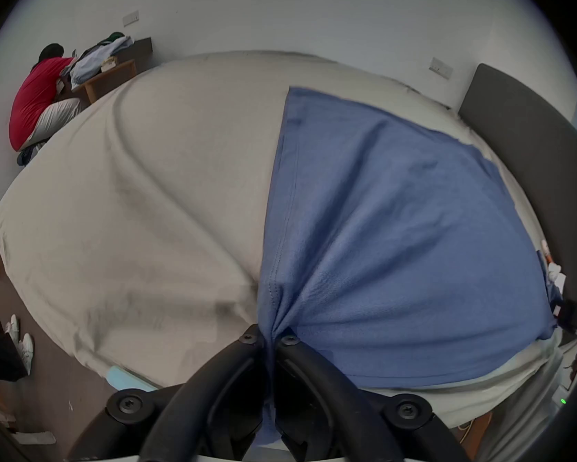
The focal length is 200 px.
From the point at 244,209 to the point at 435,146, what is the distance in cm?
45.9

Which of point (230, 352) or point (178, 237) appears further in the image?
point (178, 237)

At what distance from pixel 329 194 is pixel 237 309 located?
0.14 meters

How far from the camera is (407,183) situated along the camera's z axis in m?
0.24

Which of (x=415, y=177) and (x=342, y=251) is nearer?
(x=342, y=251)

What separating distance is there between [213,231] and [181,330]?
83mm

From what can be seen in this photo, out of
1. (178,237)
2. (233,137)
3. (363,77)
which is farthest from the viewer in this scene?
(363,77)

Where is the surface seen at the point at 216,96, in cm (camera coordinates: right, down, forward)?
(-14.5, -28.8, 33.5)

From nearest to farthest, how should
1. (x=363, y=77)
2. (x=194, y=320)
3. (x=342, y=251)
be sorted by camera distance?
(x=194, y=320) → (x=342, y=251) → (x=363, y=77)

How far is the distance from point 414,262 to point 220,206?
7.92 inches

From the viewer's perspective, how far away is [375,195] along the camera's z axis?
0.705ft

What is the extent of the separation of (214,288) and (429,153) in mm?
436

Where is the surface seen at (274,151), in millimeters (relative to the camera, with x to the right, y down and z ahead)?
(-16, -99, 230)

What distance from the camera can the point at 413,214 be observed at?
211mm

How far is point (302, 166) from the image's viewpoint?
22.9cm

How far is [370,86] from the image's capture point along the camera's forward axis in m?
0.58

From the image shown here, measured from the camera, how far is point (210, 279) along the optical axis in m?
0.13

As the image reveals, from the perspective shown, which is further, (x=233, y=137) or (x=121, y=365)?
(x=233, y=137)

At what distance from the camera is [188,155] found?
0.21m

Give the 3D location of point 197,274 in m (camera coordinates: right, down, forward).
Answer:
(-0.067, 0.032, 0.134)

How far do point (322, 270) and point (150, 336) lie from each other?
0.14 metres

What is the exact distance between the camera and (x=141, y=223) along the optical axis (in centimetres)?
14.5

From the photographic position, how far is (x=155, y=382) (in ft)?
0.30
